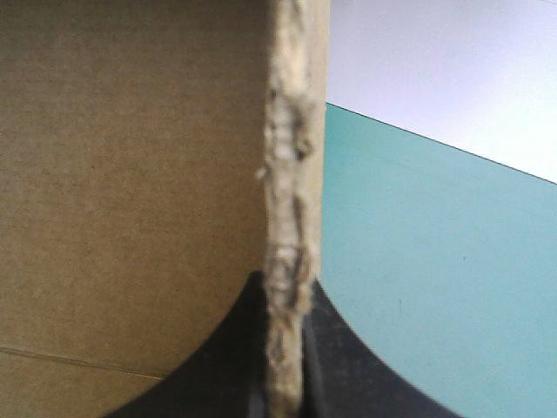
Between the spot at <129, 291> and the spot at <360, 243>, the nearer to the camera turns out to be the spot at <129, 291>.
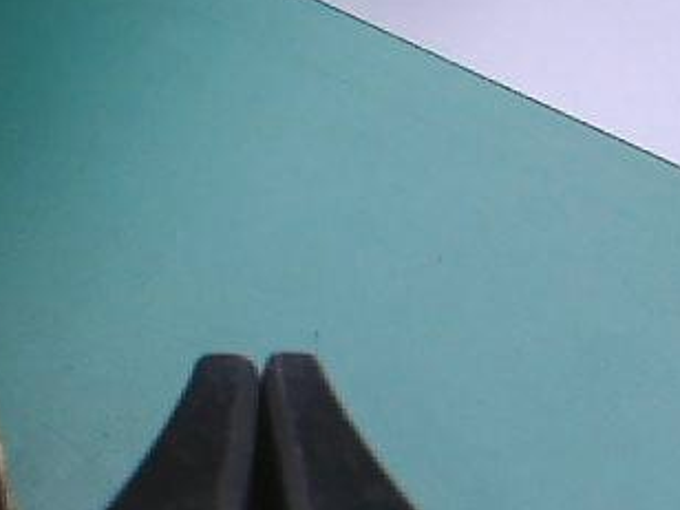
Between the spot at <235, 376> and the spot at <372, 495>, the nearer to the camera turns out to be the spot at <372, 495>.
